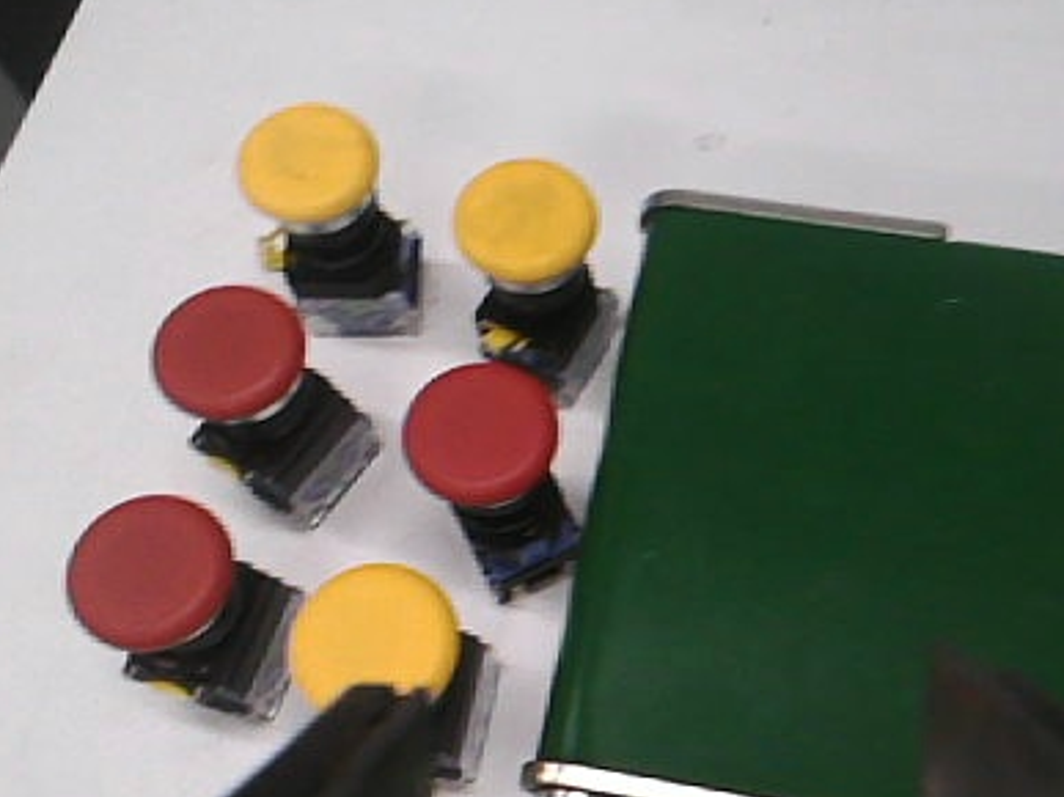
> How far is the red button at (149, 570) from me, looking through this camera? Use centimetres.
Its depth is about 31.2 centimetres.
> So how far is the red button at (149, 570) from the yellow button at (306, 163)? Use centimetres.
~11.7 centimetres
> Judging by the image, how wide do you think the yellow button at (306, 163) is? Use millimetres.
I'd say 37 millimetres.
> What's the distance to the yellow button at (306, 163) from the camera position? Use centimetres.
Estimated at 35.9 centimetres.
